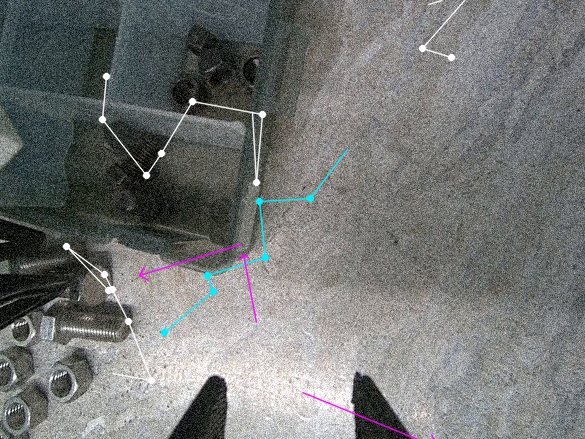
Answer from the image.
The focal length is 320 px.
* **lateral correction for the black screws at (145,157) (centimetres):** left 9
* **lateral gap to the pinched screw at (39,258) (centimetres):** left 16
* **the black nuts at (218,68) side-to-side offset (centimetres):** left 4
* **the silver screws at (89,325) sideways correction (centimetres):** left 12
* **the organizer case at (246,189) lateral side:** left
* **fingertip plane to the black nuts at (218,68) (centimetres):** 14
